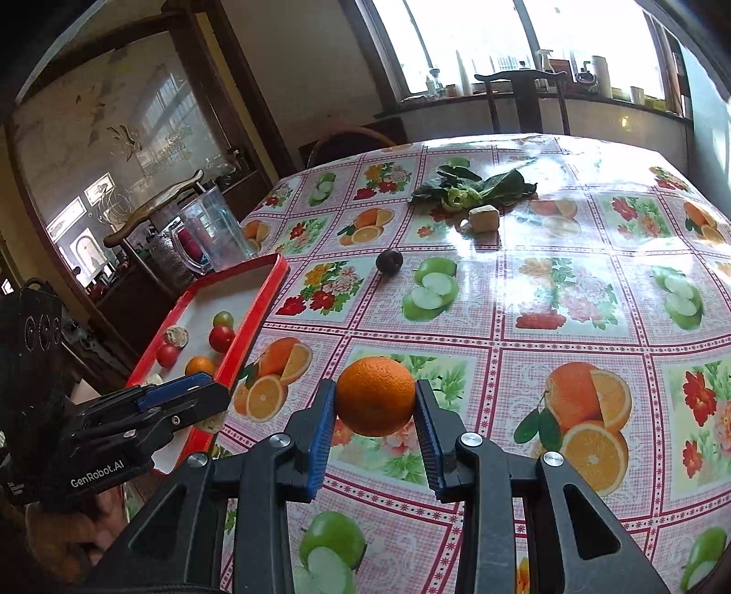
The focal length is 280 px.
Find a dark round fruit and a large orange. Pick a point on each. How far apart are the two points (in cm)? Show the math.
Dark round fruit: at (389, 261), depth ≈ 27.6 cm
Large orange: at (374, 390), depth ≈ 10.5 cm
Offset across the image ≈ 8.4 cm
Depth offset = 27.6 − 10.5 = 17.1 cm
Distance = √(offset across the image² + depth offset²) = √(8.4² + 17.1²) = 19.1 cm
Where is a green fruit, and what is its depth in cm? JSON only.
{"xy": [333, 531], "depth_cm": 12.9}
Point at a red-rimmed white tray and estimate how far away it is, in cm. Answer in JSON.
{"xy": [245, 289], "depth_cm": 37.4}
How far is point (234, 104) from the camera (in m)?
1.19
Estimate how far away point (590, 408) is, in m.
0.13
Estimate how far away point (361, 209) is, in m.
0.42
